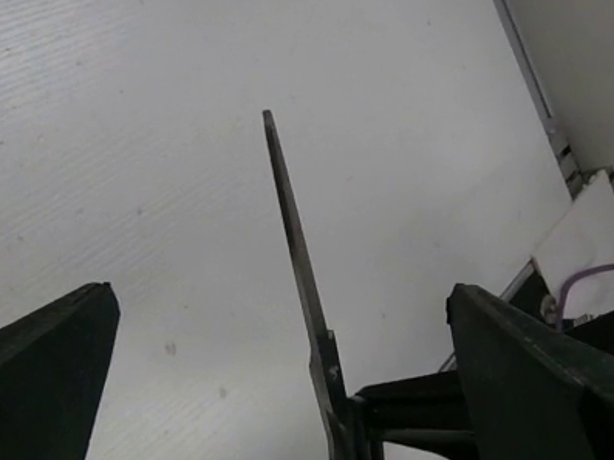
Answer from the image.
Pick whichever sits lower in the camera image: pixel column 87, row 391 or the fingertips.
Pixel column 87, row 391.
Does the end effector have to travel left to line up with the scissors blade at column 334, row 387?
No.
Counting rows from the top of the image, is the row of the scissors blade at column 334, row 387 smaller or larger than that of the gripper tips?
Larger.
